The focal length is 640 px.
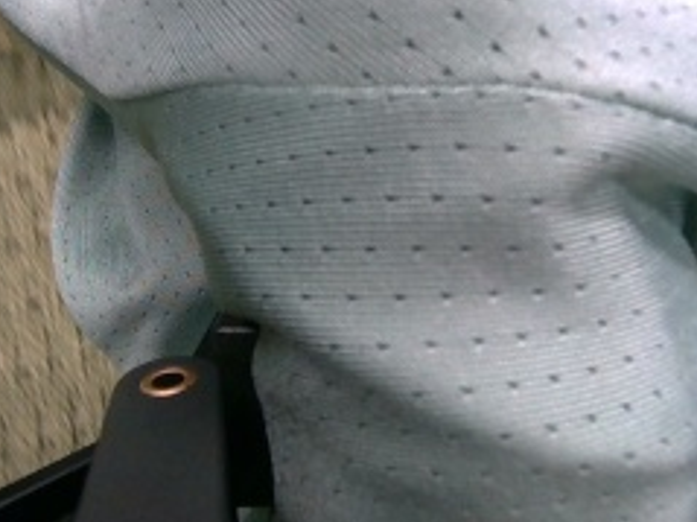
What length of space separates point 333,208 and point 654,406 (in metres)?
0.04

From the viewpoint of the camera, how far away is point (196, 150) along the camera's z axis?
0.07 meters

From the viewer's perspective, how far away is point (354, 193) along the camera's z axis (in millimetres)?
63

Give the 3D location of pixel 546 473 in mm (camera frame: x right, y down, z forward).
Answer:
(20, 21, 62)

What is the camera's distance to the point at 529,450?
0.202 ft

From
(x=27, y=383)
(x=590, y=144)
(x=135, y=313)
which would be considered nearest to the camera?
(x=590, y=144)

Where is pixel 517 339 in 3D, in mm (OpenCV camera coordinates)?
(17, 8, 62)

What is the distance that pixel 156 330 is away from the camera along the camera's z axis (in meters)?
0.09

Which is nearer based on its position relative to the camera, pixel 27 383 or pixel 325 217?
pixel 325 217

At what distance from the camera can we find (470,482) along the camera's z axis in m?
0.07

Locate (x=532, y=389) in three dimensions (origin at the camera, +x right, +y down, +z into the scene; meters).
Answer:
(0.018, 0.013, 0.062)

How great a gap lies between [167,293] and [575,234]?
5.6cm

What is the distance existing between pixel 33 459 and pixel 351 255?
0.17 metres

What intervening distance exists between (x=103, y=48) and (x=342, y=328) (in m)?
0.04

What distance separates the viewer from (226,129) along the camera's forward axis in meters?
0.07

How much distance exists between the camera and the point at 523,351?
6.2cm

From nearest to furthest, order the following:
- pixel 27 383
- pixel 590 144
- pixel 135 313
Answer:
pixel 590 144
pixel 135 313
pixel 27 383

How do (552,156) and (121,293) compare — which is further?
(121,293)

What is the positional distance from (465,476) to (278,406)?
0.075 feet

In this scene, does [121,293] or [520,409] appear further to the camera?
[121,293]

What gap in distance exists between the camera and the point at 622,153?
58 mm

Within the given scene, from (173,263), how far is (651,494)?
0.209 feet

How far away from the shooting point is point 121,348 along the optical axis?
9.8 cm
